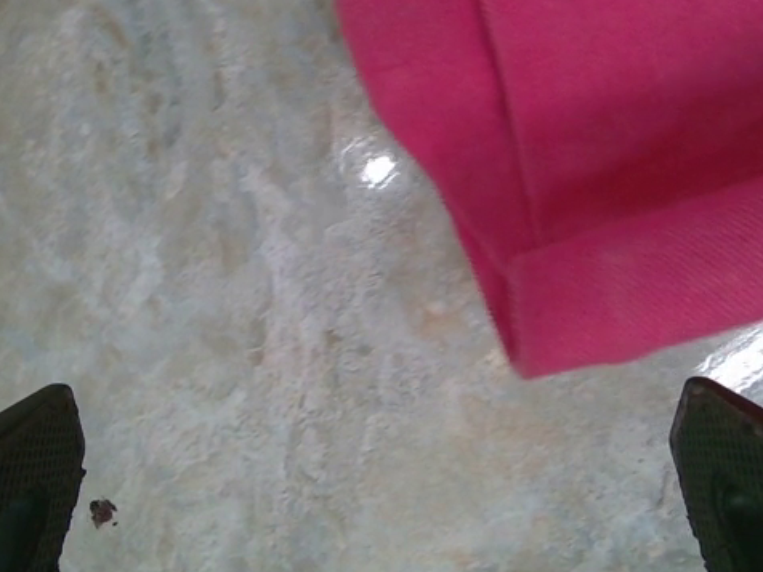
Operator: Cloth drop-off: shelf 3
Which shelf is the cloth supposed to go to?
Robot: The cloth should go to shelf 3.
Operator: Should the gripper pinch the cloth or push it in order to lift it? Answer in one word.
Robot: Pinch
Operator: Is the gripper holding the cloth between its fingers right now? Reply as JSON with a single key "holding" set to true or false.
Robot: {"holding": false}
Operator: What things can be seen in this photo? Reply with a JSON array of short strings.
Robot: ["folded fabric", "mottled glossy surface", "two dark gripper fingers", "small dark brown speck"]
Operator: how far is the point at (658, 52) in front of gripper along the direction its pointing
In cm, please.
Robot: Something like 10.5 centimeters.
